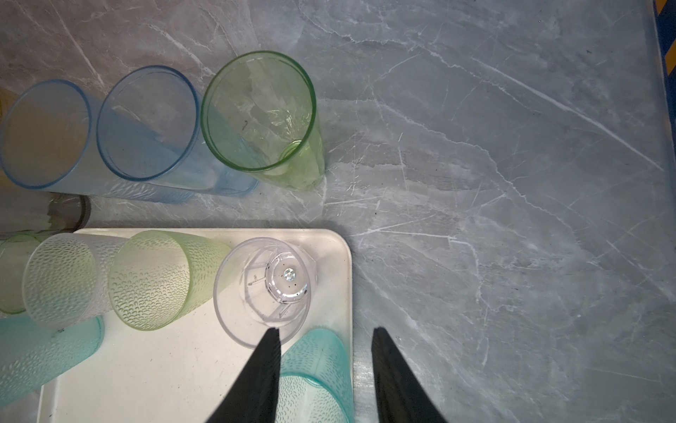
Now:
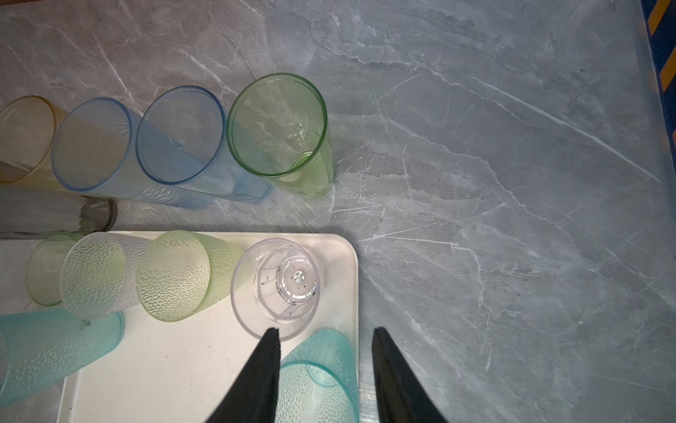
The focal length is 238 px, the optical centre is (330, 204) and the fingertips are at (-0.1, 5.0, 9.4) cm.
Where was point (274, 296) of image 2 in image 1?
[263, 296]
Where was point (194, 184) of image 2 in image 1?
[168, 179]
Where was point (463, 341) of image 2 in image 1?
[459, 337]
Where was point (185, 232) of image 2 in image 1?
[161, 232]
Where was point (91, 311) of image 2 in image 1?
[60, 320]
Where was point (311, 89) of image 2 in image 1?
[297, 70]
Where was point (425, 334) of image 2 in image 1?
[421, 331]
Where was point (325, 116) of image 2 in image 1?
[313, 100]
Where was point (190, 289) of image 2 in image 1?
[172, 291]
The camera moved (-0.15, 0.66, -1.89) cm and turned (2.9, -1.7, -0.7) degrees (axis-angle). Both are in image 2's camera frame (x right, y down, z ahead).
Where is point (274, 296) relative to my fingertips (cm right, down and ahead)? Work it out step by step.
Match in image 1: (263, 296)
Lens distortion: small
With the camera's turn undone = (263, 296) rotated by (-2.9, 1.7, 0.7) degrees = (268, 309)
Shift in y = 309 - 296 = 13 px
Pixels from centre = 309 - 204 = 105 px
Depth = (focal length * move down - pixels from centre * move ahead) / shift = (238 * 0.66 - 105 * (-1.89)) / 13 = (157.08 - (-198.45)) / 13 = 355.53 / 13 = 27.3 cm
Right of the camera: about -6.4 cm
Down from the camera: about 9.9 cm
From the fingertips = (right, down, depth) - fingertips = (-6.4, 9.9, 27.3) - (-0.1, 5.0, 9.4) = (-6.3, 4.9, 17.9) cm
Between the fingers? no
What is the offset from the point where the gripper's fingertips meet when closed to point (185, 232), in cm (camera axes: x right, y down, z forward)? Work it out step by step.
Match in image 1: (161, 232)
Lens distortion: small
With the camera's turn undone = (161, 232) rotated by (-2.9, 1.7, 0.7) degrees = (170, 242)
Shift in x = 170 - 185 = -15 px
Pixels from centre = 170 - 330 = -160 px
Depth = (focal length * move right - pixels from centre * move ahead) / shift = (238 * (-0.15) - (-160) * (-1.89)) / (-15) = (-35.7 - 302.4) / (-15) = -338.1 / (-15) = 22.5 cm
Right of the camera = (x - centre x) * depth / focal length = (185 - 330) * 22.5 / 238 = -13.7 cm
Down from the camera = (y - centre y) * depth / focal length = (232 - 204) * 22.5 / 238 = 2.6 cm
From the fingertips = (right, down, depth) - fingertips = (-13.7, 2.6, 22.5) - (-0.1, 5.0, 9.4) = (-13.6, -2.4, 13.1) cm
Between the fingers? no
